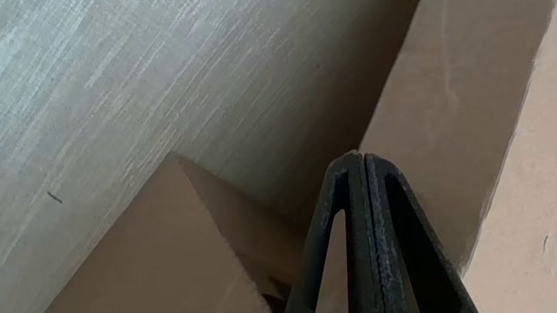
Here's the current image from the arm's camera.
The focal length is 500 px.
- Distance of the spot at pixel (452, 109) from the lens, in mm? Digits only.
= 149
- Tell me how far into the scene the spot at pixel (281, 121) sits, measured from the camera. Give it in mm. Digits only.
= 264
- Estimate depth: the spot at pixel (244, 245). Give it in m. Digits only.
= 0.191
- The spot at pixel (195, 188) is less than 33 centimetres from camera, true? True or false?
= True.
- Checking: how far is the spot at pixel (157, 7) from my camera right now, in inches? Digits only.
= 8.8
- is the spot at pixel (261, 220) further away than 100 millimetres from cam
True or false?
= True.
